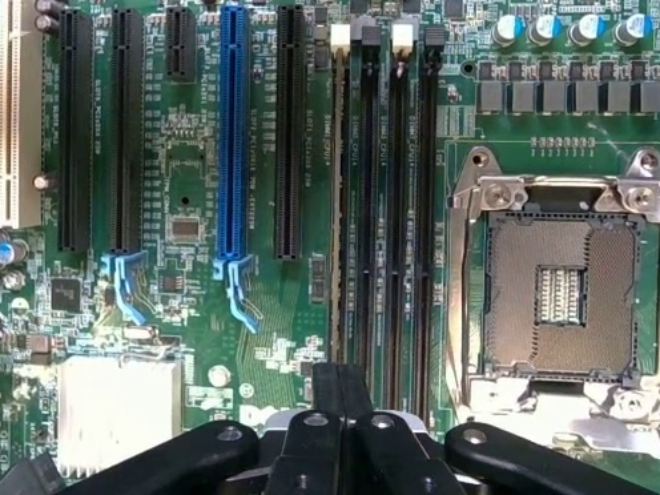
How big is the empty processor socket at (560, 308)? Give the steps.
True size ≈ 5.7 cm
Edge pixels: (558, 375), (564, 214)
Apparent size = √((564 − 558)² + (375 − 214)²) = 161 px
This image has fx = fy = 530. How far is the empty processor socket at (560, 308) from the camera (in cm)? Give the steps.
Depth = focal length × true size / apparent size = 530 × 5.7 / 161 = 18.8 cm
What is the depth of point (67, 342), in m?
0.204
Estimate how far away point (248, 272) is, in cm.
19.3
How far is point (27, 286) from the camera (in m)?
0.205
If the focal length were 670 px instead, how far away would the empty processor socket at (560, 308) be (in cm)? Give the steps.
Depth = focal length × true size / apparent size = 670 × 5.7 / 161 = 23.7 cm
